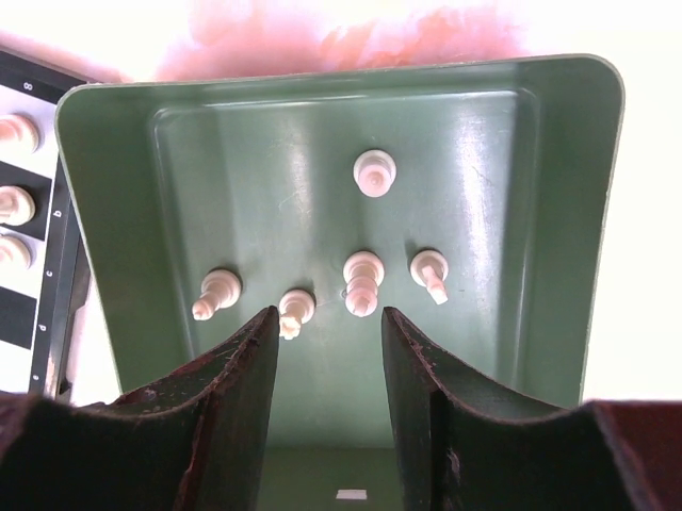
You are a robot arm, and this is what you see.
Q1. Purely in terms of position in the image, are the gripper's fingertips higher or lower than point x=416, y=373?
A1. Higher.

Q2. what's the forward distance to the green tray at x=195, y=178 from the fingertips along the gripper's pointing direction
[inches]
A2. About 3.0 inches.

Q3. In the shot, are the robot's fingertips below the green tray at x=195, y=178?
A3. Yes.

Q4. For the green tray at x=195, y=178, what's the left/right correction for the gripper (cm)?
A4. 6.5 centimeters to the left.

